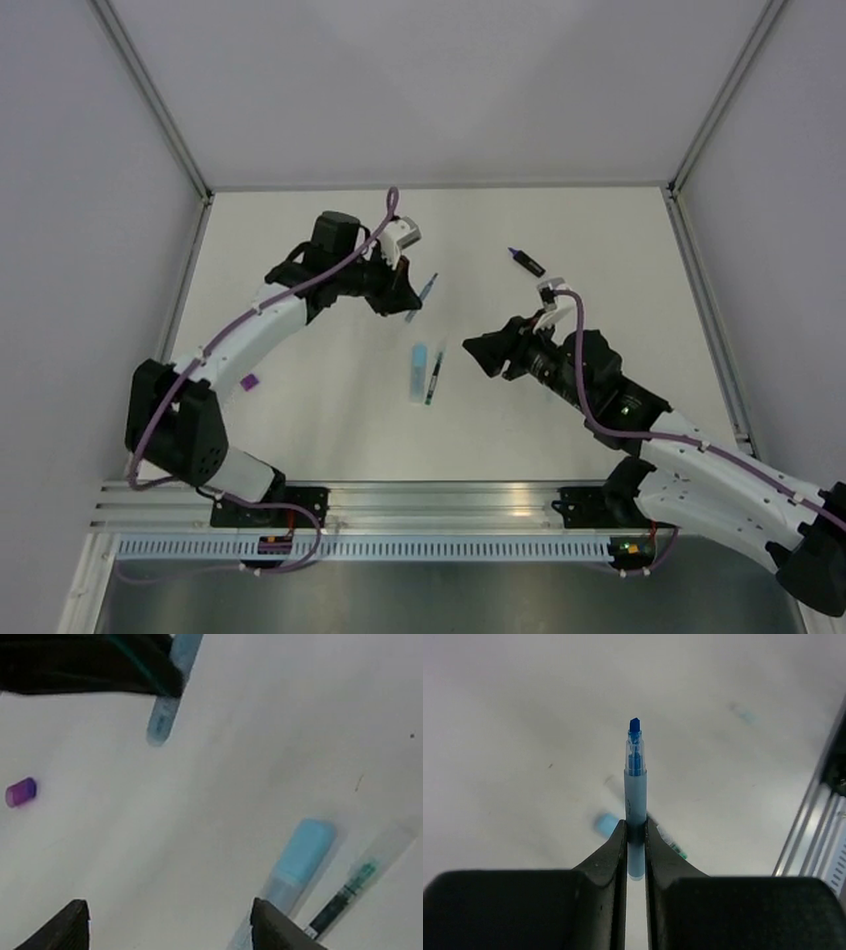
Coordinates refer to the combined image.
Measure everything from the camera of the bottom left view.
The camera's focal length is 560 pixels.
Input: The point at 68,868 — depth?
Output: About 49.5 cm.
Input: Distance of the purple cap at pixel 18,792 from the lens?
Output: About 57.3 cm.
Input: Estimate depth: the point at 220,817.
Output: About 43.0 cm.
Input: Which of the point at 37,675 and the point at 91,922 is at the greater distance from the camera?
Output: The point at 91,922.
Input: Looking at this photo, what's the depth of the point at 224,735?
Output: About 46.9 cm.
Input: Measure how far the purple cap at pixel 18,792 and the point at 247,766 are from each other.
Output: About 26.7 cm.
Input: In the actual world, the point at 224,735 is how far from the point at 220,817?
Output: About 7.8 cm.
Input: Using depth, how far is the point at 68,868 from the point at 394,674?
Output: About 31.4 cm.
